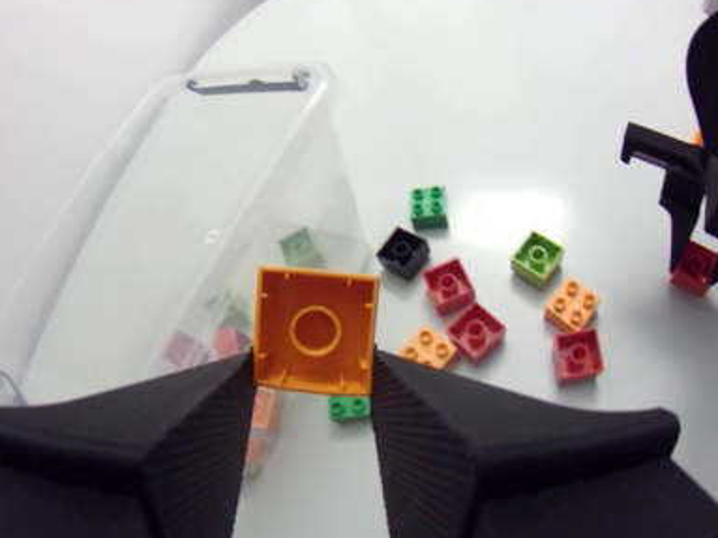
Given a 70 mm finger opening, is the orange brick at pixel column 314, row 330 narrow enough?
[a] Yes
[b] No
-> a
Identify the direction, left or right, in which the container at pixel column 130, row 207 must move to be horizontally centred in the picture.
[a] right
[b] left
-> a
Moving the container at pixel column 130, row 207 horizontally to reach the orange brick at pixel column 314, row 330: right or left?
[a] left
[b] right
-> b
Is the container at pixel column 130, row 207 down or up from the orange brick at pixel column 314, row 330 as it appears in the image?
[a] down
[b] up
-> b
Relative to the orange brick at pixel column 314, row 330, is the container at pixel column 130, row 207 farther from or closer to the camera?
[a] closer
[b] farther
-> b
